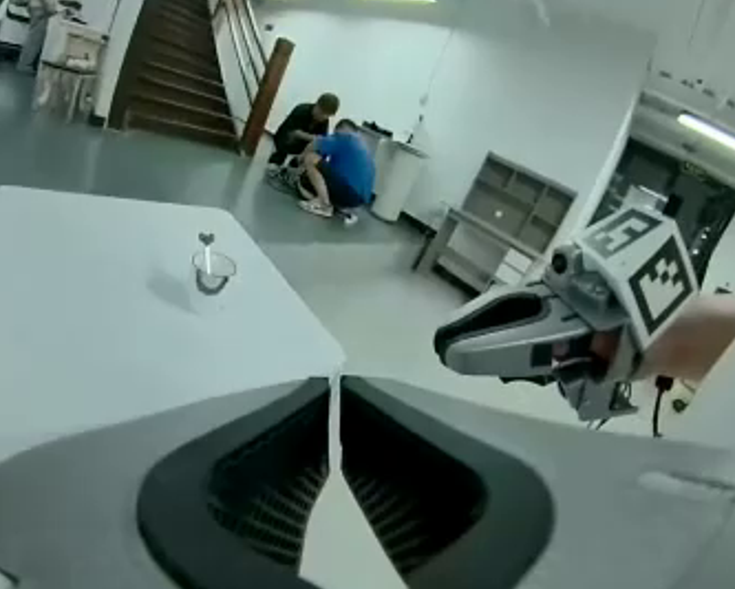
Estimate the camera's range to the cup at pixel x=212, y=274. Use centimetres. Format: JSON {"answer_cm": 52.2}
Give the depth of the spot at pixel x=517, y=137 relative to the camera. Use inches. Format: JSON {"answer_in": 105.5}
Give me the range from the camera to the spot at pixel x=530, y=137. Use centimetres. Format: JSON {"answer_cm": 262.6}
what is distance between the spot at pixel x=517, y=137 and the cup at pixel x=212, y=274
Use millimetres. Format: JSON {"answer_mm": 3035}
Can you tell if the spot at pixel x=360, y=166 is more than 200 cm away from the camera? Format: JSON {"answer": true}
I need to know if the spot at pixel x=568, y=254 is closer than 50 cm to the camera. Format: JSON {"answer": true}
